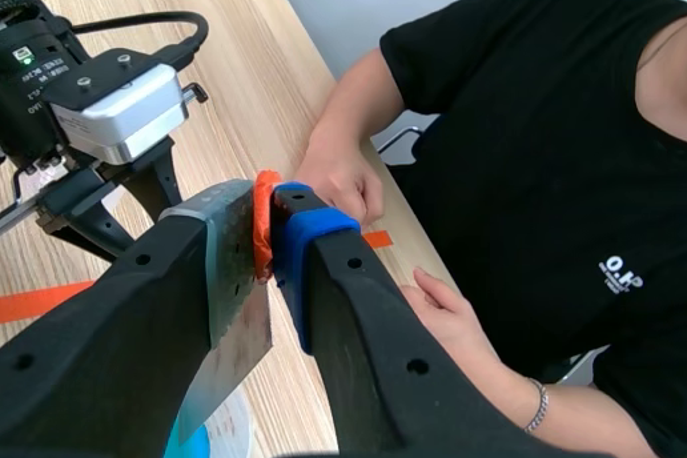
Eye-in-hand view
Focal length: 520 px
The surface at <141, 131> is 0.23 metres above the table.
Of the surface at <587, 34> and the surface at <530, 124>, the surface at <530, 124> is lower.
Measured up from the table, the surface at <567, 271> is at 0.11 metres.
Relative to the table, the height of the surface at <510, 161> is 0.13 metres.
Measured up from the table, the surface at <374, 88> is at 0.06 metres.
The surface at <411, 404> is 0.34 metres above the table.
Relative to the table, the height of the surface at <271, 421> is 0.00 metres.
